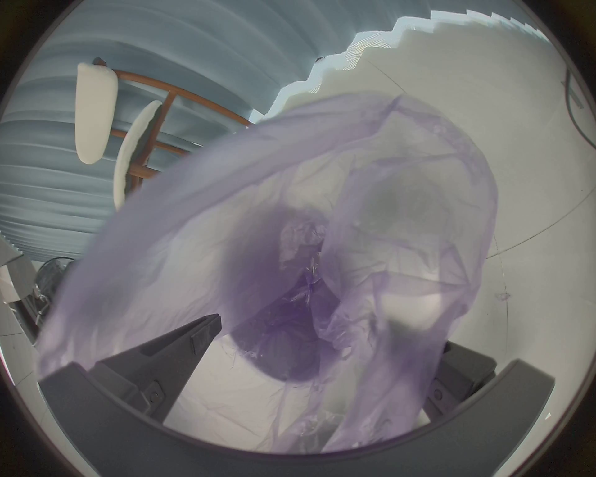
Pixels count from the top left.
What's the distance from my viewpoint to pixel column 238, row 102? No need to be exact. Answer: 0.55 metres
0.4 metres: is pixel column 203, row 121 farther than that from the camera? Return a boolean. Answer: True
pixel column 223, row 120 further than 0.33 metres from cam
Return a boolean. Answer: True
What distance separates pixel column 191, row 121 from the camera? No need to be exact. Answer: 0.55 metres
